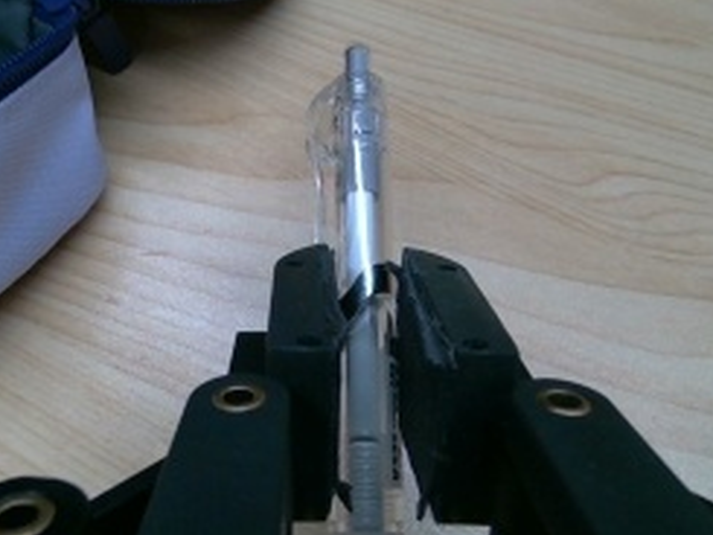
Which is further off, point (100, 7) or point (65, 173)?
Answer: Point (100, 7).
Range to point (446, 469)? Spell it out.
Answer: Eight centimetres.
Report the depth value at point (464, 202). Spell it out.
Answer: Seventeen centimetres.
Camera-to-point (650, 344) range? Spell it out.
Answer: Fifteen centimetres.
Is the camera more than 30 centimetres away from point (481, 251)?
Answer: No.
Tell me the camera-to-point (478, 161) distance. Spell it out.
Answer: Eighteen centimetres.
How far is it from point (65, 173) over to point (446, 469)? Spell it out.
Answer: Eleven centimetres.
